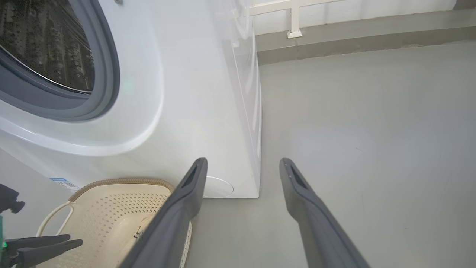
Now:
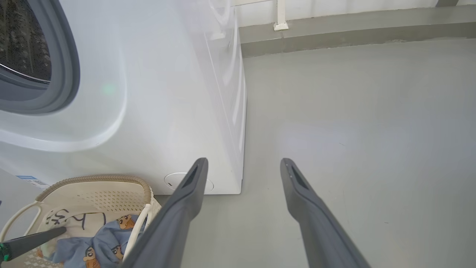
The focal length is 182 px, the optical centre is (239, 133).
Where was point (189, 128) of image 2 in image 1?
[216, 134]
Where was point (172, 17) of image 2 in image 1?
[209, 36]
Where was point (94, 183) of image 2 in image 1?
[122, 185]
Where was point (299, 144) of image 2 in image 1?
[316, 150]
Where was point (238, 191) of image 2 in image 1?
[256, 195]
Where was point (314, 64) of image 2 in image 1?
[329, 71]
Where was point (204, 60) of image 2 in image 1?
[233, 72]
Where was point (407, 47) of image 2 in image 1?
[424, 51]
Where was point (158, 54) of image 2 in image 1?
[194, 68]
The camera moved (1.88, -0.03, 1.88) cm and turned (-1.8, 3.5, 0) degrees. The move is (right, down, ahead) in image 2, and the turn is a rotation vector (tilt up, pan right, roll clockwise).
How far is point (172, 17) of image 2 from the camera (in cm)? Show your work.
In image 1: (209, 36)
Lens distortion: small
Without the rotation = (209, 36) rotated by (1.8, -3.5, 0) degrees = (197, 27)
Parallax in x = 197 - 172 = 25 px
Pixels from centre = 197 - 239 = -42 px
Depth = (focal length * move right - pixels from centre * move ahead) / parallax = (182 * 1.88 - (-42) * 1.88) / 25 = (342.16 - (-78.96)) / 25 = 421.12 / 25 = 16.8 cm
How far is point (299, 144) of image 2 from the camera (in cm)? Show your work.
In image 1: (316, 150)
Lens distortion: small
Without the rotation = (316, 150) rotated by (1.8, -3.5, 0) degrees = (303, 144)
Parallax in x = 303 - 299 = 4 px, too small to triangulate
Depth by eye ~ 52.1 cm
